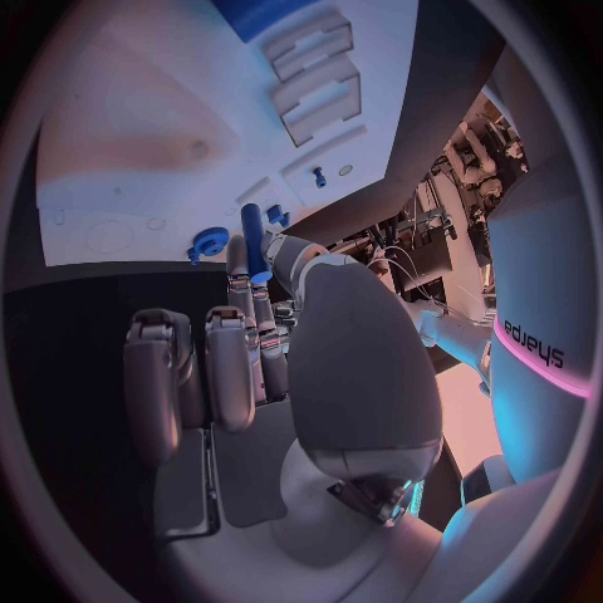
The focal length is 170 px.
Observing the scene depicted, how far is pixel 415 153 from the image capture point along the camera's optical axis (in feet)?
0.735

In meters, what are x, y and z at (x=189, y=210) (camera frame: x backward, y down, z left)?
(-0.170, -0.087, 0.133)

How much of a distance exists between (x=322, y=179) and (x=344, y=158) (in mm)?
41

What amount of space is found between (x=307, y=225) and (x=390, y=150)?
9.17 inches

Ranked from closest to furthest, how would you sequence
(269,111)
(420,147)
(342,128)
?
(269,111) < (342,128) < (420,147)

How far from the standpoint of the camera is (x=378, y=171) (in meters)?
0.255

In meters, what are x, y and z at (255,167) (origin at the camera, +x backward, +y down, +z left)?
(-0.162, -0.116, 0.047)

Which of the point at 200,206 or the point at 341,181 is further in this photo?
the point at 341,181

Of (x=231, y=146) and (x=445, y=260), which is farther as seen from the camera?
(x=445, y=260)

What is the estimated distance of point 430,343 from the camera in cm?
41.1

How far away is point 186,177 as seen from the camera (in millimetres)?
128

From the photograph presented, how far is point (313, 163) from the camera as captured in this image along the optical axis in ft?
0.595

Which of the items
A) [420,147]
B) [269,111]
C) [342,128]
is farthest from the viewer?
[420,147]

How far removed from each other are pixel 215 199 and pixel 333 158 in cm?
15.2

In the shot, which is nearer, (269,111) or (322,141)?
(269,111)

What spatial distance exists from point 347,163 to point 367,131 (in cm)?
5.0

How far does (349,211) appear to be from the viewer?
0.408 metres

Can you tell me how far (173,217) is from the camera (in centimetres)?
16.6

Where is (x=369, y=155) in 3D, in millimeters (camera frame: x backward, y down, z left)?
(-201, -169, -105)

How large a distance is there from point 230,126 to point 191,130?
0.032 metres

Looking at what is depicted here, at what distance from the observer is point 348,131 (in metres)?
0.150

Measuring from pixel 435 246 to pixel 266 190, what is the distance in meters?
1.548

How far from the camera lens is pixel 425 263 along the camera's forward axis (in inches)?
47.01
